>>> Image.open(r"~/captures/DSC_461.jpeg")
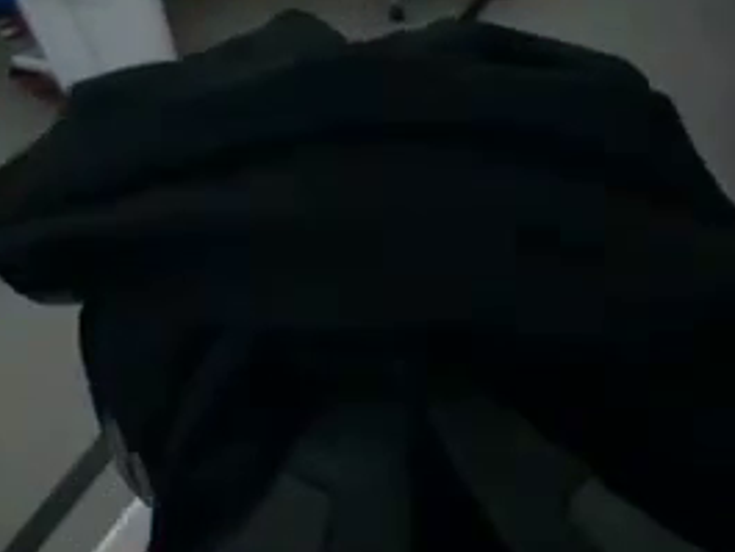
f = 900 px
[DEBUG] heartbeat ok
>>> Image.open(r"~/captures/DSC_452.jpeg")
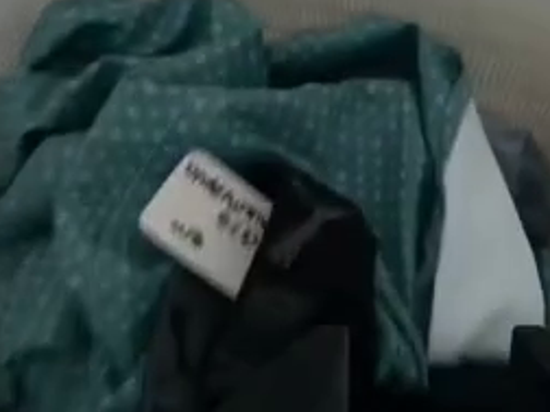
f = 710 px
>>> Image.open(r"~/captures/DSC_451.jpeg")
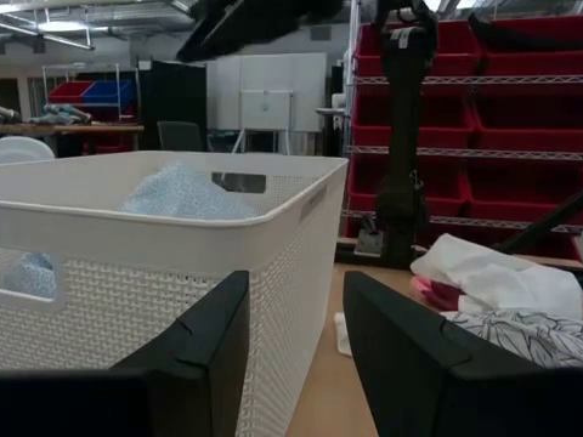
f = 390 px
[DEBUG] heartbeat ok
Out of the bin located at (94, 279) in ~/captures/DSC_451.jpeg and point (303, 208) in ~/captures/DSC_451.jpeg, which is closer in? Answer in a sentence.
The bin located at (94, 279) in ~/captures/DSC_451.jpeg is nearer the lens.
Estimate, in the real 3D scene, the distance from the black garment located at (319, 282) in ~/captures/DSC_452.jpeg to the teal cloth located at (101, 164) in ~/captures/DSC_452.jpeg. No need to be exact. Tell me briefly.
Estimated: 10 centimeters.
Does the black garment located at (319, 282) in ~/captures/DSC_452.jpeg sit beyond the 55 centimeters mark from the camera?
no
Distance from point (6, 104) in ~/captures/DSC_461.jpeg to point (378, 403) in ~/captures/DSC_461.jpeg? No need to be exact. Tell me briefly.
356 centimeters
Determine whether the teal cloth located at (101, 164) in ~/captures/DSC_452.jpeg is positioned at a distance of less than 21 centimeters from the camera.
no
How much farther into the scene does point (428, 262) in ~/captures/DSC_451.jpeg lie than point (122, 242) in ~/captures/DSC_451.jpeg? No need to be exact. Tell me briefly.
48 centimeters.
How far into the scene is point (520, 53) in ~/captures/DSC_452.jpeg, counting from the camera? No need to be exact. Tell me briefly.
Roughly 31 centimeters.
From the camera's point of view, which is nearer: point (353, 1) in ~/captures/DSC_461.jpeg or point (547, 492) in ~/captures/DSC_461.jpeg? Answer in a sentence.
Point (547, 492) in ~/captures/DSC_461.jpeg is the nearer one.
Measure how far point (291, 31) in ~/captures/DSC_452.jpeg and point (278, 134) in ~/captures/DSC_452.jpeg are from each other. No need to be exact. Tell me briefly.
9 centimeters or so.
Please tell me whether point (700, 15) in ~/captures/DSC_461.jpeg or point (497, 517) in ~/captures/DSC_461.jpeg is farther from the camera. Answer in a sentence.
My answer is point (700, 15) in ~/captures/DSC_461.jpeg.
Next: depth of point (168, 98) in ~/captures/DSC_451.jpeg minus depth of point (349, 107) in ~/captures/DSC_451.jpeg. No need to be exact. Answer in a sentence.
Point (168, 98) in ~/captures/DSC_451.jpeg is farther by 160 centimeters.
